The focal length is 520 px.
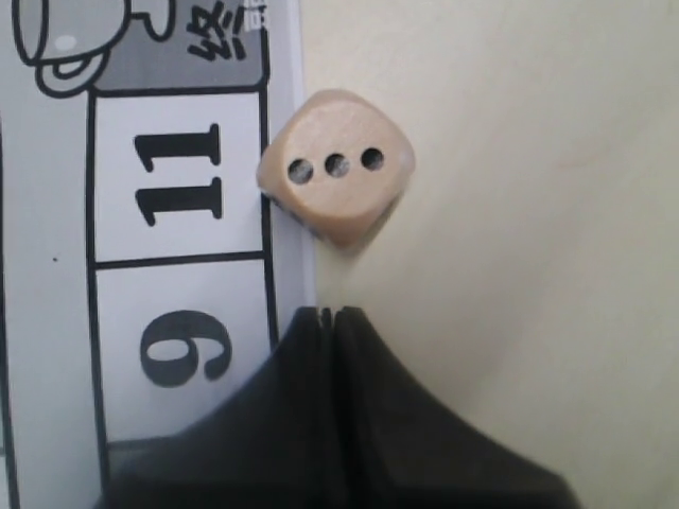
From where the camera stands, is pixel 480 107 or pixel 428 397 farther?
pixel 480 107

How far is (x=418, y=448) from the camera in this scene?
2.47 inches

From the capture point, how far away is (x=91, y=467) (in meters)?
0.131

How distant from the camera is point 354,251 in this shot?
13.7 cm

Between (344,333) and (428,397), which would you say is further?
(344,333)

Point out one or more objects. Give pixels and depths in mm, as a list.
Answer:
- die (336, 163): 112 mm

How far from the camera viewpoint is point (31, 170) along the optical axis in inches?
5.38

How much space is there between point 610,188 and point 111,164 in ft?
0.434

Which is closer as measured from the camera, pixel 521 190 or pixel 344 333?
pixel 344 333

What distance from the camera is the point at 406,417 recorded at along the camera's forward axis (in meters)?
0.072

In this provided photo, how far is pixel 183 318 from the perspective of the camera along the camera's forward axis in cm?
13.5

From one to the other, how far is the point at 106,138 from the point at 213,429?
0.321 feet

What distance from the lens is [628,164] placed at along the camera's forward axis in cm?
14.2

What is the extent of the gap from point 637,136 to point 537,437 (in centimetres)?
8.4

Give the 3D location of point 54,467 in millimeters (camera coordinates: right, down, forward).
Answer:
(-70, 59, 131)

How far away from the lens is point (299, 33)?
14.2 cm

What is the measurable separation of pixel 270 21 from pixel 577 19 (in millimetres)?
84

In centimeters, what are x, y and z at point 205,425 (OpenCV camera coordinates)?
(-1.7, 2.5, 6.8)
